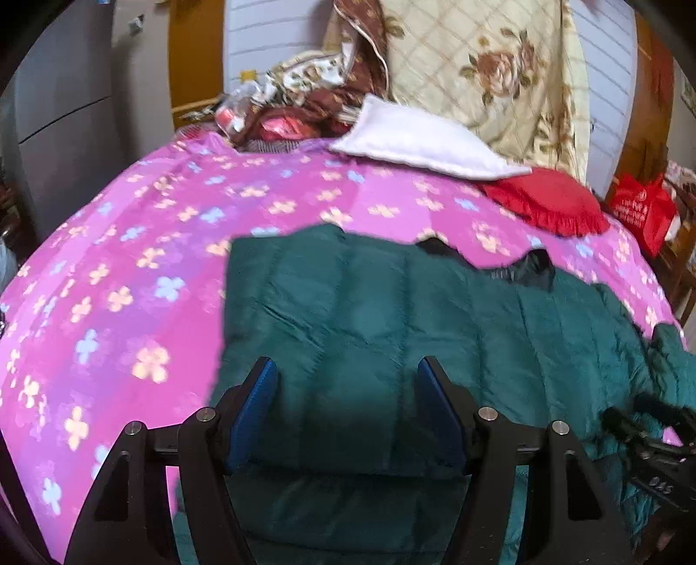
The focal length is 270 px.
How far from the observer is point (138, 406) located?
14.6cm

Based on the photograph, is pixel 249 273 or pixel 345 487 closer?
pixel 345 487

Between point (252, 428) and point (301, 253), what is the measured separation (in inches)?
5.41

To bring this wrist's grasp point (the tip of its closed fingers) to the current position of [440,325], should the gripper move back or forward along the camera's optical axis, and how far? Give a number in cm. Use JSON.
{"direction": "forward", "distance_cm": 3.2}

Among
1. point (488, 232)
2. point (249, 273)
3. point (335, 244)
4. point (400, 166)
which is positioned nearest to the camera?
point (249, 273)

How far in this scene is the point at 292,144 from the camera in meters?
0.642

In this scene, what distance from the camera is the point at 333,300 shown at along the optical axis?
17.1cm

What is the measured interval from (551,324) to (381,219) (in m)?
0.251

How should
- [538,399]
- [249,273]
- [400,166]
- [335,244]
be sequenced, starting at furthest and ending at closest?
1. [400,166]
2. [335,244]
3. [249,273]
4. [538,399]

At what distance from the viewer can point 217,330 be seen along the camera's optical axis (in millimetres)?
208

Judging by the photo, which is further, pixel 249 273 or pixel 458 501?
pixel 249 273

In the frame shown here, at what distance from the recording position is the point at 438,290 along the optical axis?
0.602 feet

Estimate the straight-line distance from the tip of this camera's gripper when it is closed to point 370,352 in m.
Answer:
0.022

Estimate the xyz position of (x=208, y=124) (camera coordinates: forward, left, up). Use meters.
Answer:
(0.665, 0.461, 0.548)

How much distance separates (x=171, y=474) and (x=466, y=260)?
31.5 centimetres

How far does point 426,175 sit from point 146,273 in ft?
1.673

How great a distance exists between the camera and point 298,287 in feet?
0.568

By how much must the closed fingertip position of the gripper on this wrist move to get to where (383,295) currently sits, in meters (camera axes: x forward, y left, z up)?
(0.046, -0.023, 0.031)

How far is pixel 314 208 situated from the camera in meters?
0.361

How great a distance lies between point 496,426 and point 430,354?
84 mm

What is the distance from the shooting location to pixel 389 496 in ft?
0.342

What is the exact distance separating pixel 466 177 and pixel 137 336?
1.940 feet

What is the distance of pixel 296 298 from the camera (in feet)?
0.549

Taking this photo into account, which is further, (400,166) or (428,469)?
(400,166)

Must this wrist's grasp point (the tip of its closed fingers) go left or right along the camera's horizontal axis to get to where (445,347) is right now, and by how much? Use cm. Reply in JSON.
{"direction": "right", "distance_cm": 5.9}

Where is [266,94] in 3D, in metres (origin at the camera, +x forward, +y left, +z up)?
(0.619, 0.247, 0.590)

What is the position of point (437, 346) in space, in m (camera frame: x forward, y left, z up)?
(0.152, -0.053, -0.034)
